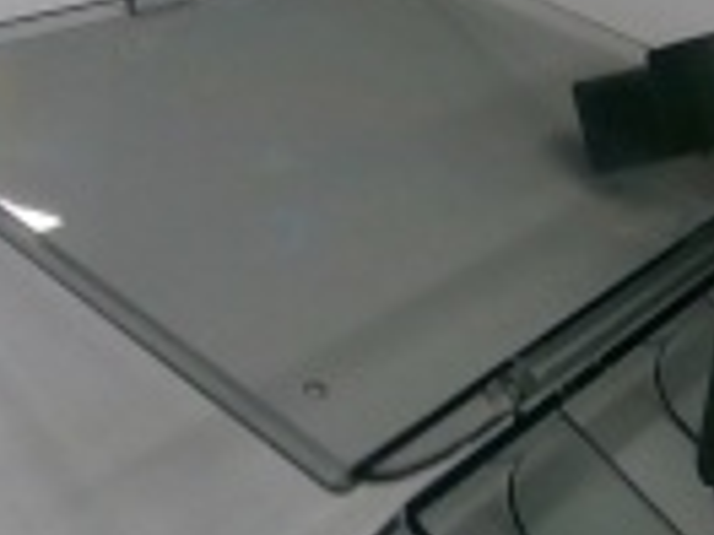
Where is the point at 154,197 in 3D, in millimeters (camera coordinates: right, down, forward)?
(-40, -14, 226)

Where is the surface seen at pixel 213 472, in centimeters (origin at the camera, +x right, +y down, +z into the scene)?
(-2.4, 3.3, 18.9)

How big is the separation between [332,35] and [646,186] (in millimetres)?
84

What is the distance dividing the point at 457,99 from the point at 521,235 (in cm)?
4.7

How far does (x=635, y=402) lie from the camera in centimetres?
25.4

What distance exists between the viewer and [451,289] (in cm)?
24.9

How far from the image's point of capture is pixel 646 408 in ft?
0.833

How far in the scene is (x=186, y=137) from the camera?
243 mm

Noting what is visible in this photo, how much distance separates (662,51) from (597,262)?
4.9 cm

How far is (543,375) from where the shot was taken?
172 mm

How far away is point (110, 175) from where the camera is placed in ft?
0.734

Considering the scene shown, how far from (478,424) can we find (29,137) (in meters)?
0.109

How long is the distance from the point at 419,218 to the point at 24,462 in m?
0.117

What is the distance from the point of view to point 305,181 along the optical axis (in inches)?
9.93

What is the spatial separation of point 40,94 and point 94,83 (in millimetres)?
15

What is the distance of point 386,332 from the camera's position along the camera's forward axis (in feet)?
0.756

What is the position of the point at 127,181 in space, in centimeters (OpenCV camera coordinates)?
(-4.5, -1.7, 22.5)

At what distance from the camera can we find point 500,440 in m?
0.157
